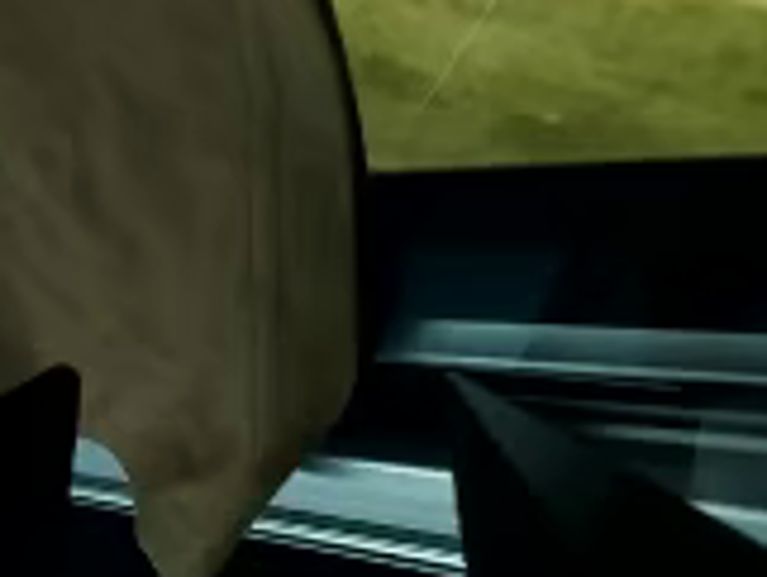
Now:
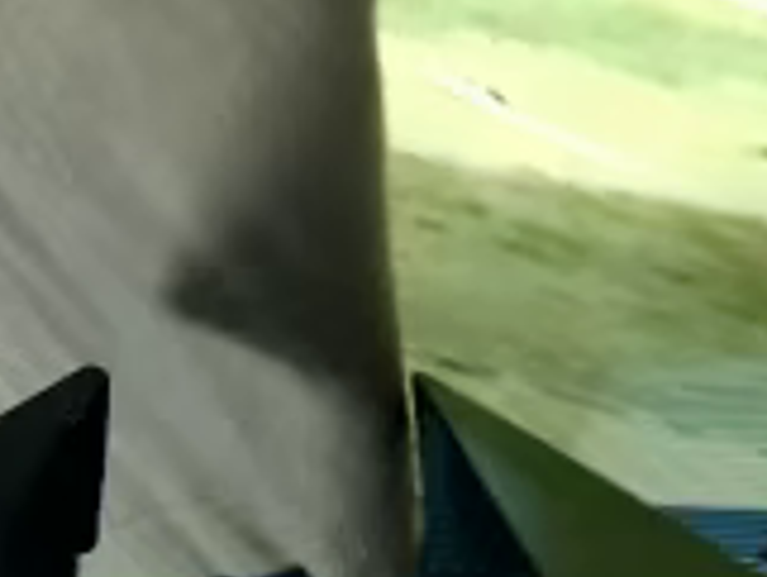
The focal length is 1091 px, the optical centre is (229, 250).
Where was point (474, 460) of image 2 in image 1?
on the gripper
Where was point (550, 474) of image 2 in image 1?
on the gripper
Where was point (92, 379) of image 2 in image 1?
on the gripper
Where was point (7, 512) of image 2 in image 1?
on the gripper
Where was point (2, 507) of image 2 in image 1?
on the gripper
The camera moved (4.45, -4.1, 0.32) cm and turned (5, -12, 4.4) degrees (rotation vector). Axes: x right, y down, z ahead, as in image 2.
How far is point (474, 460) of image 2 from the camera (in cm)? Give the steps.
Match in image 1: it moves with the camera, so can't triangulate
Estimated depth ≈ 16.1 cm
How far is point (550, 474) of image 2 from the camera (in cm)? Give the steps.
Match in image 1: it moves with the camera, so can't triangulate
Estimated depth ≈ 15.2 cm
